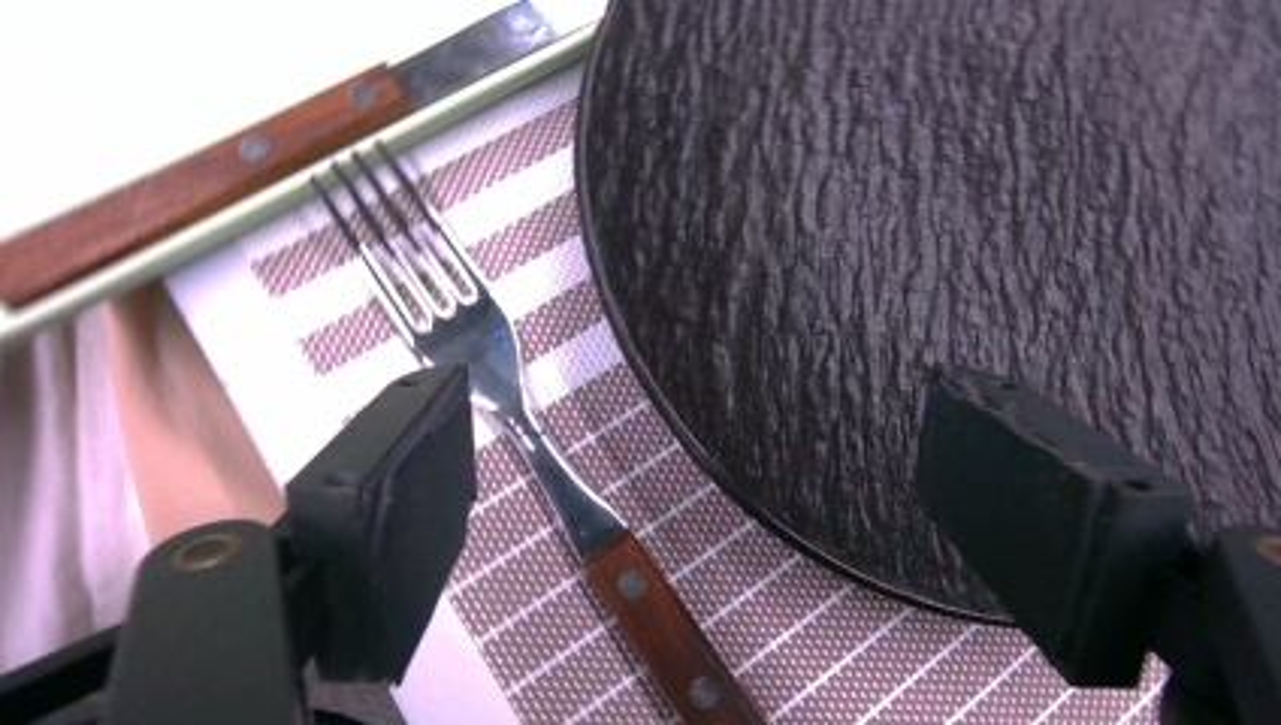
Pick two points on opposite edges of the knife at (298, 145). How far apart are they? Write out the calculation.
Physical span ≈ 1.3 cm
Endpoints: (282, 112), (307, 164)
Span in pixels = √((307 - 282)² + (164 - 112)²) = 58 px
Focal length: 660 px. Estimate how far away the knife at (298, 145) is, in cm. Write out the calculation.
Depth = focal length · physical span / span in pixels = 660 · 1.3 / 58 = 14.8 cm
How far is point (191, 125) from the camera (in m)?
0.161
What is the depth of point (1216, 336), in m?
0.168
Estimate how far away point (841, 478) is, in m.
0.144
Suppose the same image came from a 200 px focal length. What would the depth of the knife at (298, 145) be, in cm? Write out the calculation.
Depth = focal length · physical span / span in pixels = 200 · 1.3 / 58 = 4.5 cm
